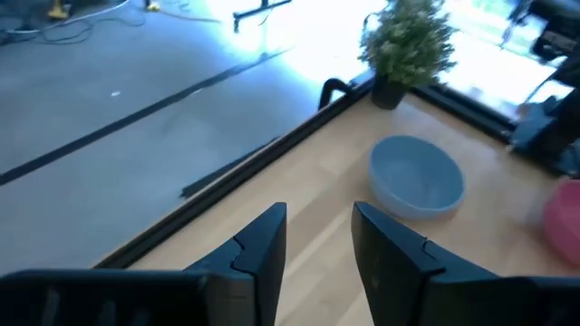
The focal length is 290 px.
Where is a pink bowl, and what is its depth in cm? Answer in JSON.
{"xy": [563, 205], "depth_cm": 47.0}
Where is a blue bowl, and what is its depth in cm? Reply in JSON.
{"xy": [418, 185], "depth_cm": 51.0}
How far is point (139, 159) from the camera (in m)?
1.591
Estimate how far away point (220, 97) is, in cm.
201.0
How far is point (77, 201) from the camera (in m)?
1.394
